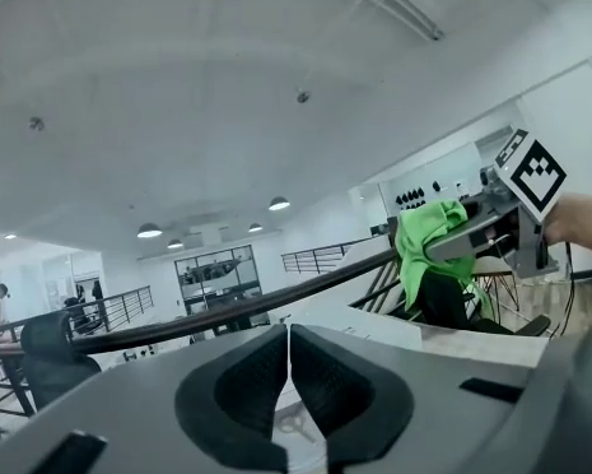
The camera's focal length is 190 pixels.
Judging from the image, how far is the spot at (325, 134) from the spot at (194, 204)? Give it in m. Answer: 3.40 m
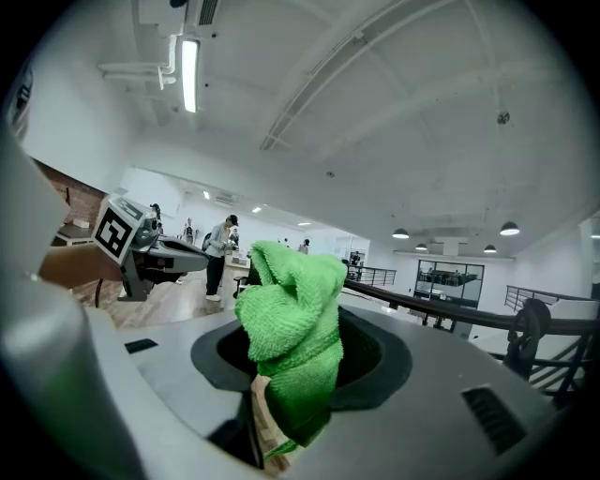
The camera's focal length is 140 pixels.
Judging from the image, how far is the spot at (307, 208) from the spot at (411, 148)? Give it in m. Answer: 2.70 m
